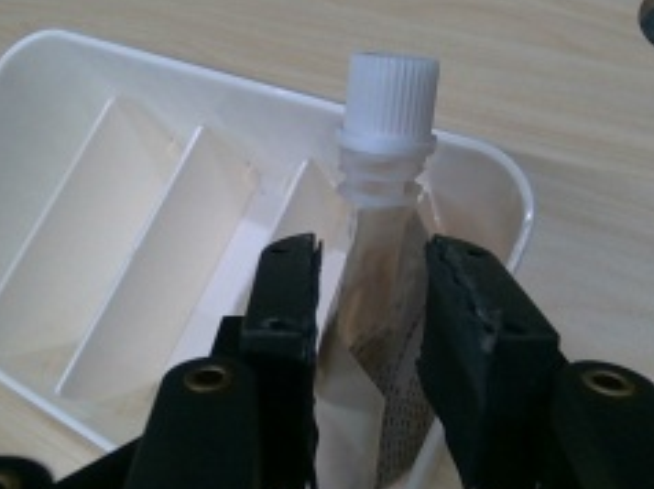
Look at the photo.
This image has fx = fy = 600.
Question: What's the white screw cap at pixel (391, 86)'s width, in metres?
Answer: The white screw cap at pixel (391, 86): about 0.013 metres.

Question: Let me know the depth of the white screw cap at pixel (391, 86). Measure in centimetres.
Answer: I'd estimate 8.8 centimetres.

